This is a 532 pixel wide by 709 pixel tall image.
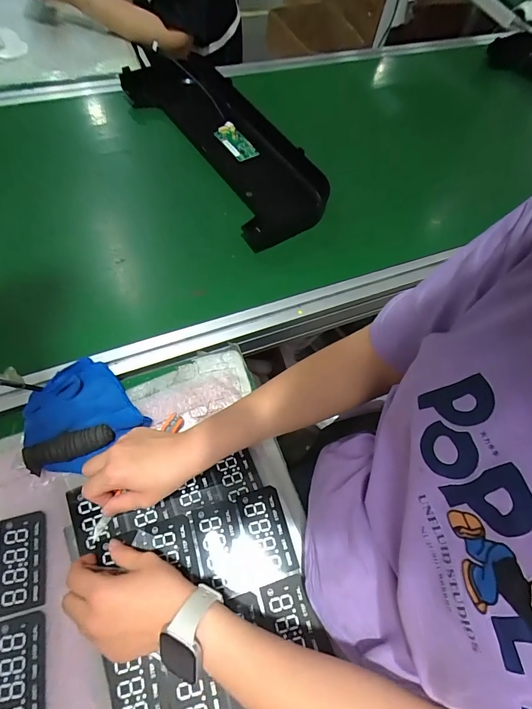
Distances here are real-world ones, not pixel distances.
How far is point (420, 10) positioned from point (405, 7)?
72 millimetres

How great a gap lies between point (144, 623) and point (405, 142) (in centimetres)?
127.5

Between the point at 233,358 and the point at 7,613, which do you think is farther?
the point at 233,358

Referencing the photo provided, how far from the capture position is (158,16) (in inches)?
31.50

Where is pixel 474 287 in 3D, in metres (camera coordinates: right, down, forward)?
(0.145, -0.047, 0.255)

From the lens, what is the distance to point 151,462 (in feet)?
1.221

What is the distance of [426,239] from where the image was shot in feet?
4.606

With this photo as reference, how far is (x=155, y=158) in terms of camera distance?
75.6cm

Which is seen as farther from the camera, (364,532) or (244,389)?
(244,389)

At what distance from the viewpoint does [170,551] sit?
40.0 cm

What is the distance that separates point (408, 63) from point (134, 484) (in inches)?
43.67

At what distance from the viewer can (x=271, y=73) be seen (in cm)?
80.1

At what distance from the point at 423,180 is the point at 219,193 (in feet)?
2.800

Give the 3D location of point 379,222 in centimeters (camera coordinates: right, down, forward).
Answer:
(40.5, -47.0, 130.2)

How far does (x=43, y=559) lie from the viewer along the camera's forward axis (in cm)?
38.7

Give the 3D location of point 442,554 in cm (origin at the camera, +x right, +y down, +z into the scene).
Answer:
(10.2, 11.6, 21.1)

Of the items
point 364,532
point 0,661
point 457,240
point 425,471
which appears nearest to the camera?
point 425,471

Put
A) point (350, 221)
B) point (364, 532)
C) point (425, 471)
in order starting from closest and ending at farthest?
point (425, 471) < point (364, 532) < point (350, 221)

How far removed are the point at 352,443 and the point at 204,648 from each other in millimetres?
216

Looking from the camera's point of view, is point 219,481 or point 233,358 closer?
point 219,481

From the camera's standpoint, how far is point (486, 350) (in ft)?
0.684

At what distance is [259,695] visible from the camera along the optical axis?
0.273 m

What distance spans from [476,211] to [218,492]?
1384mm
